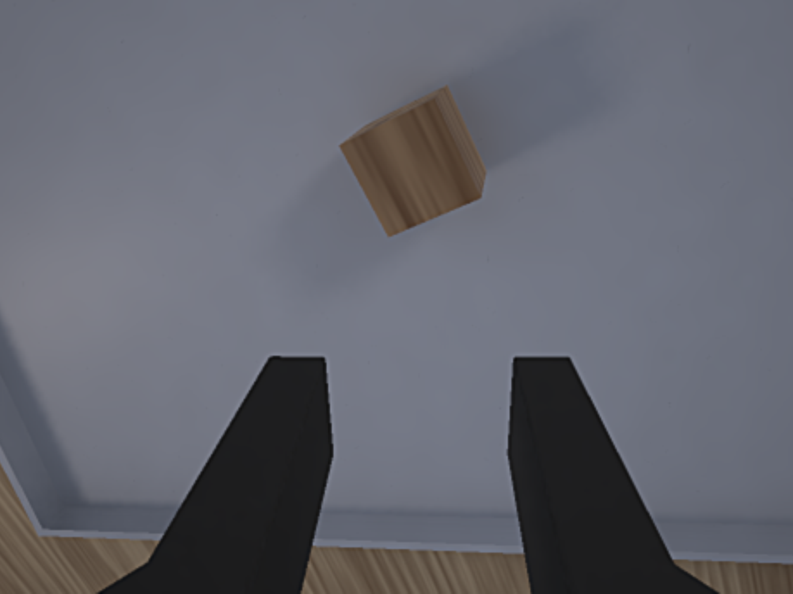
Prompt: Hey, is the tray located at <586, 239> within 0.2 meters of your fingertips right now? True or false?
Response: true

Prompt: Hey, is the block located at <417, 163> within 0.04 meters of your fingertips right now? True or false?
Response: false

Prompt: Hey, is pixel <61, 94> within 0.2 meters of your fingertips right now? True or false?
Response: true

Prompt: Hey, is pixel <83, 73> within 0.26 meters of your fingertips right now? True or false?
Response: true

